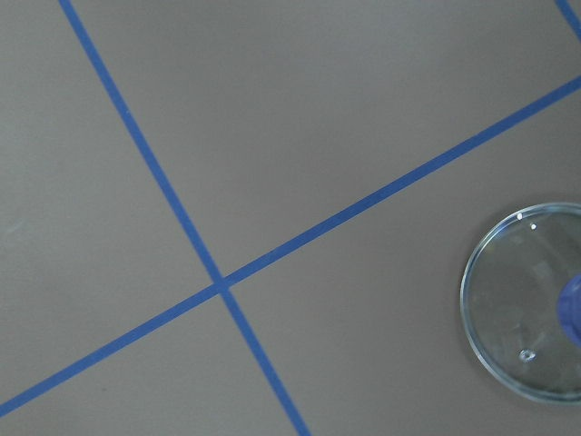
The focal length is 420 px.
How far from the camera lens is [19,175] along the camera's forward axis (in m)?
0.397

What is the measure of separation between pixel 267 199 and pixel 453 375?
227mm

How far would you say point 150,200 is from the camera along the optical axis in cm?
39.0

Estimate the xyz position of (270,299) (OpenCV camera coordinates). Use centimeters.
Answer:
(-1.8, 7.2, 38.1)

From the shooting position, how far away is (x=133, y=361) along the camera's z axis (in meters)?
0.383

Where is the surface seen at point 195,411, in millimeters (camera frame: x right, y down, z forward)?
(-85, 172, 378)

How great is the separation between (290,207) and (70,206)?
20.5 centimetres

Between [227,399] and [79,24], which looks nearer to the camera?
[227,399]

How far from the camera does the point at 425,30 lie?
389mm

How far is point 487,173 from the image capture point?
380mm

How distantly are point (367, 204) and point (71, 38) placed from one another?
12.70 inches

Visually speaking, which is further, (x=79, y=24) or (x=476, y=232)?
(x=79, y=24)

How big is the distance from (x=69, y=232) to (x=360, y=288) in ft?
0.898

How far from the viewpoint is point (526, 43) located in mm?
385

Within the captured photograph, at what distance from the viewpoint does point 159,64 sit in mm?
397

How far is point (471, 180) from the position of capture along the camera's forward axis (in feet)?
1.246

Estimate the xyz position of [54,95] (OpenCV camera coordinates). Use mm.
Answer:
(-224, -118, 399)

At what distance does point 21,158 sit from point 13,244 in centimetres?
8.2

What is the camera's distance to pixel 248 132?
1.281ft

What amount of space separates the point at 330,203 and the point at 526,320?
20.0 centimetres
